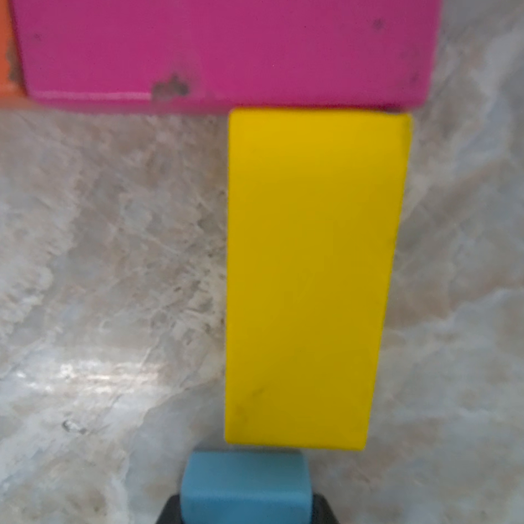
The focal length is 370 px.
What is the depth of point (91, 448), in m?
0.096
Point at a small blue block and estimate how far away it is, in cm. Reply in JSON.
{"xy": [244, 492], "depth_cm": 8.1}
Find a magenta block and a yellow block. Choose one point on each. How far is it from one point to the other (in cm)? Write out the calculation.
Magenta block: at (152, 42), depth ~ 5.7 cm
Yellow block: at (314, 164), depth ~ 6.0 cm
Difference in the image plane ~ 3.0 cm
Depth difference = 6.0 - 5.7 = 0.3 cm
Total distance = sqrt(difference in the image plane**2 + depth difference**2) = sqrt(3.0**2 + 0.3**2) = 3.0 cm
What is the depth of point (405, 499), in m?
0.099
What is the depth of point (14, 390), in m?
0.091
